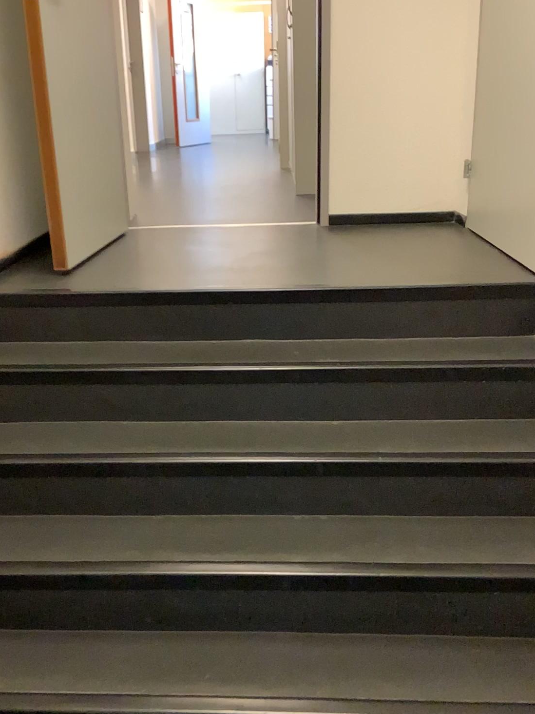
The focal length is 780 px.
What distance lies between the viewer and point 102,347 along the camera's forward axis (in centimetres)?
237

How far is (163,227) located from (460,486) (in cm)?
197

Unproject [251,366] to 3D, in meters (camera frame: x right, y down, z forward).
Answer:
(-0.05, 0.03, 2.26)

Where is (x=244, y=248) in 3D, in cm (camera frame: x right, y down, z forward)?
(-9, -43, 311)

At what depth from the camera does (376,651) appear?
5.99 ft

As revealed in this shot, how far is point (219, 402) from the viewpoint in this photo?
7.57 ft

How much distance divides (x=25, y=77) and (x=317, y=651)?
2.45 metres

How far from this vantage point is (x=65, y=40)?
2.80 metres

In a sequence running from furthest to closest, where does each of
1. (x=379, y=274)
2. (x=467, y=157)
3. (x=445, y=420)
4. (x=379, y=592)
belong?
(x=467, y=157), (x=379, y=274), (x=445, y=420), (x=379, y=592)

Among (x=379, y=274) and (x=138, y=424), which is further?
(x=379, y=274)

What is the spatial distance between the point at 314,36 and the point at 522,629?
136 inches

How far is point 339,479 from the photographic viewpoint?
6.81 ft

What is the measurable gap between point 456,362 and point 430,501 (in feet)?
1.44

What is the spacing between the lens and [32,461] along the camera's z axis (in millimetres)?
2099

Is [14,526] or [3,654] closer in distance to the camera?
[3,654]

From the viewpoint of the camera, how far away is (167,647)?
72.5 inches

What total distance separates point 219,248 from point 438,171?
111cm

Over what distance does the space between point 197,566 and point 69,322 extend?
1.00 meters

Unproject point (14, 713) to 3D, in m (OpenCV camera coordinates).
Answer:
(-0.56, 0.79, 1.68)

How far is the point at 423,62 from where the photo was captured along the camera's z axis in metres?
3.41

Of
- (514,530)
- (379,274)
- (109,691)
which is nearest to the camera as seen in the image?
(109,691)

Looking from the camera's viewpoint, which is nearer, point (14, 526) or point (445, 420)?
point (14, 526)

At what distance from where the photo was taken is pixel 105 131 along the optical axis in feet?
9.83
